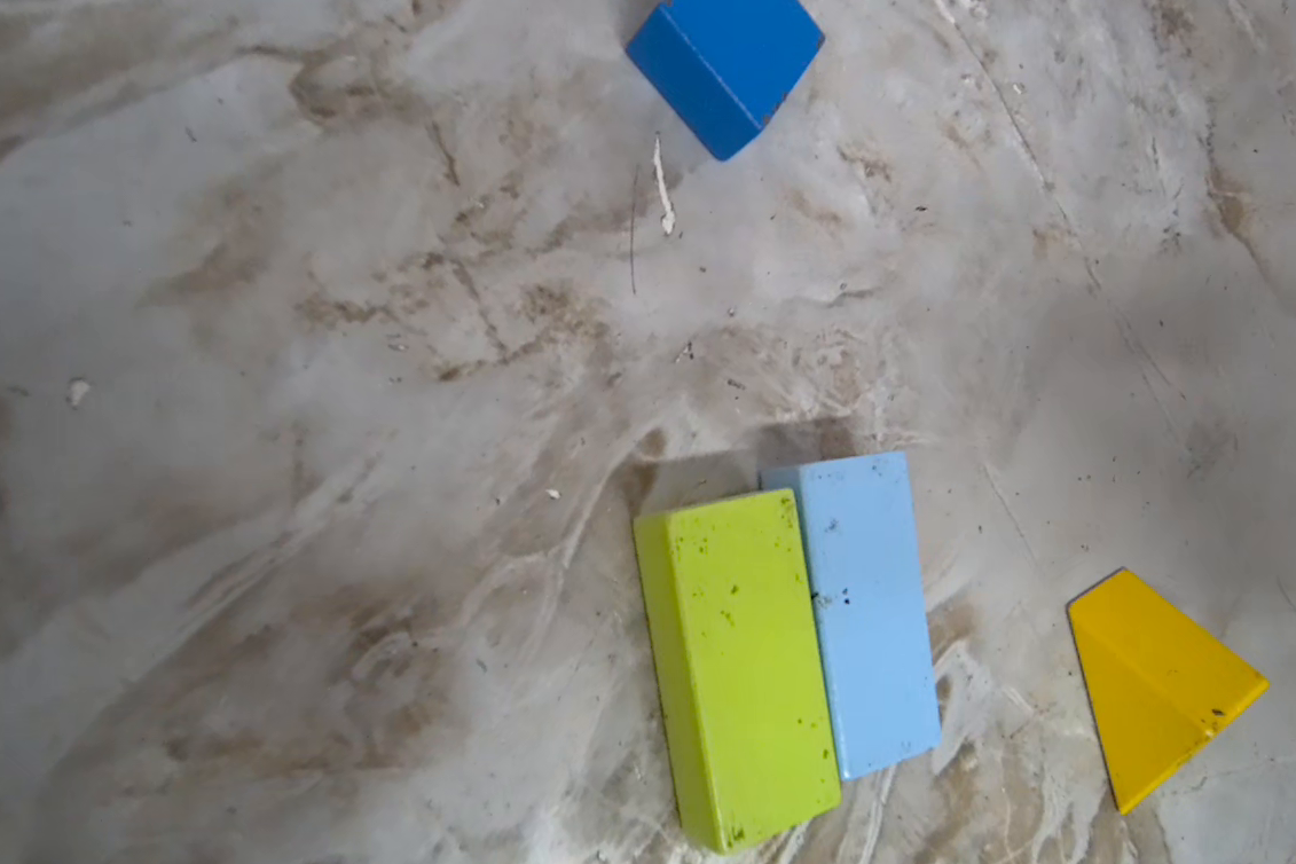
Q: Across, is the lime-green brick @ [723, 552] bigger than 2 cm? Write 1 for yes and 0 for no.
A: 1
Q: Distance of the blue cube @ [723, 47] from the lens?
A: 15.2 cm.
